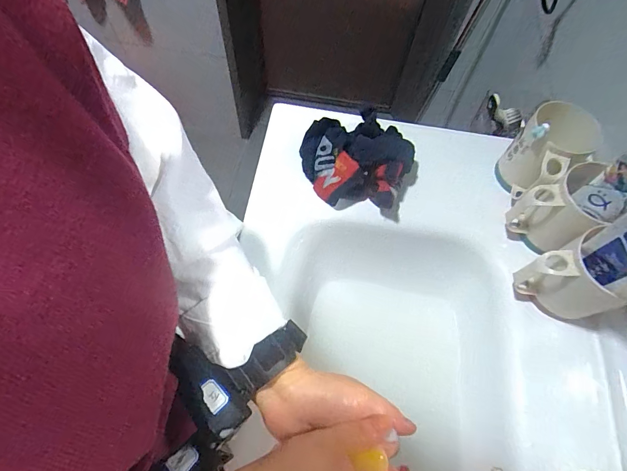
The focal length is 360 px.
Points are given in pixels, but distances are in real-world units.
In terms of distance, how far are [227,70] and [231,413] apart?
1184 mm

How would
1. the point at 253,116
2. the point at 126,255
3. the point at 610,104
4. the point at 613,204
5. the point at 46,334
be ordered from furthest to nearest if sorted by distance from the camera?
the point at 253,116, the point at 610,104, the point at 613,204, the point at 126,255, the point at 46,334

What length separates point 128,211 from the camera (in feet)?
0.65

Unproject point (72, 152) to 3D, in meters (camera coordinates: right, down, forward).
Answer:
(-0.116, -0.040, 0.171)

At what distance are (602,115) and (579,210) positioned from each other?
2.023ft

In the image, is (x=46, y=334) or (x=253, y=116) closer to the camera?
(x=46, y=334)

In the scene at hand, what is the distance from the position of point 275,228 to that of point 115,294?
1.344 feet

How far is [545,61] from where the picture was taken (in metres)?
0.75

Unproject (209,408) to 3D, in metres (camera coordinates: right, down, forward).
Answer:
(-0.074, 0.124, 0.254)

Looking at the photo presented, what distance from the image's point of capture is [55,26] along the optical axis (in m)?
0.16

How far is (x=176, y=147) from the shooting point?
0.28 meters

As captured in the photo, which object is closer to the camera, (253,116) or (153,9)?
(153,9)

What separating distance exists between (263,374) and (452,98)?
1.17 m

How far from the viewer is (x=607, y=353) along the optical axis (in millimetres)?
404

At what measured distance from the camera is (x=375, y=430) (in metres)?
0.26

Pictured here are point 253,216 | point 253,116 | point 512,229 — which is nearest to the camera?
point 512,229

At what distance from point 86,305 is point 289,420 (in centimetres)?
17.8

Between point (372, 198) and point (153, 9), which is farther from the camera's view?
point (153, 9)

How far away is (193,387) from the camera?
0.26 m

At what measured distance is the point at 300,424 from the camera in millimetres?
272

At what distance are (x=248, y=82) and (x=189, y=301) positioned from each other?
1137mm

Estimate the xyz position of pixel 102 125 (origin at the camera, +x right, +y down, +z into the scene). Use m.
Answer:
(-0.110, -0.058, 0.186)

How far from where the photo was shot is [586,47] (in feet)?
2.31
